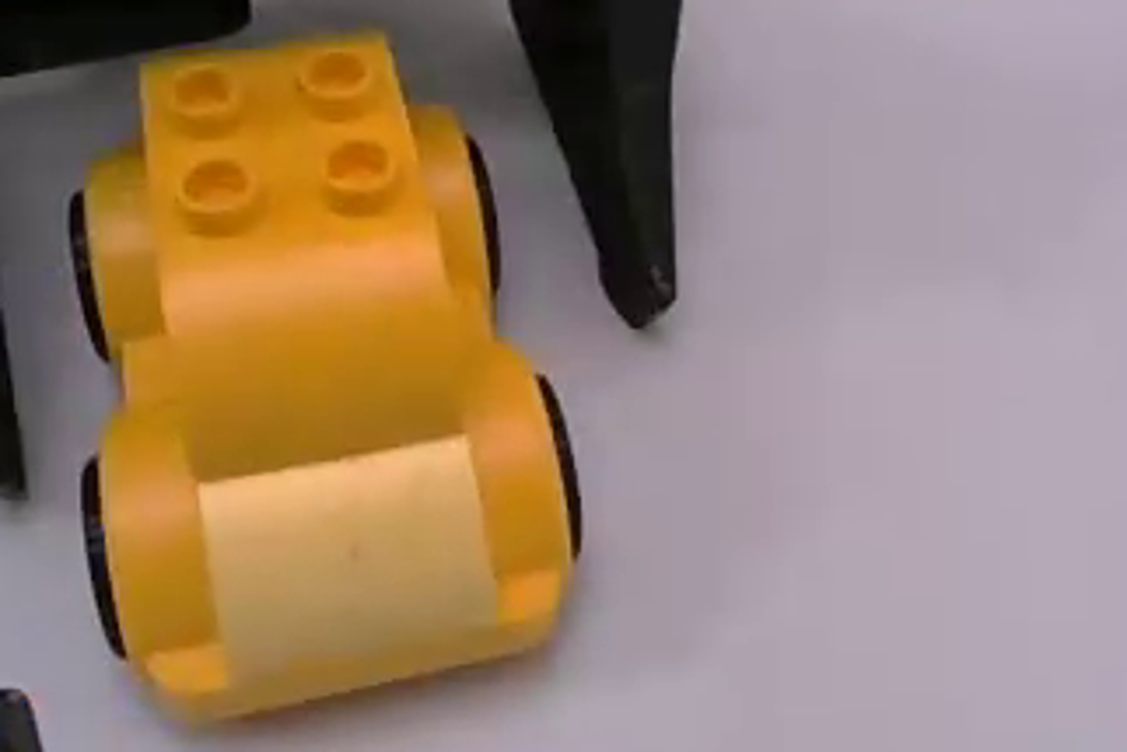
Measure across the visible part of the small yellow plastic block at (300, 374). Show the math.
Real size ≈ 8.0 cm
Edges: (232, 55), (367, 685)
Size in the image = √((367 - 232)² + (685 - 55)²) = 644 px
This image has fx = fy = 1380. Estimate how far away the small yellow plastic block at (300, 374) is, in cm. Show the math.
Distance from the camera = focal length · real size / size in the image = 1380 · 8.0 / 644 = 17.1 cm
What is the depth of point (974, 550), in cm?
20.1
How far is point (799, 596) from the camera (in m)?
0.195
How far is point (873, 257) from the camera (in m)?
0.238
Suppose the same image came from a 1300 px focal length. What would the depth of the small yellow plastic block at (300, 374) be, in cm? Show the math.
Distance from the camera = focal length · real size / size in the image = 1300 · 8.0 / 644 = 16.1 cm
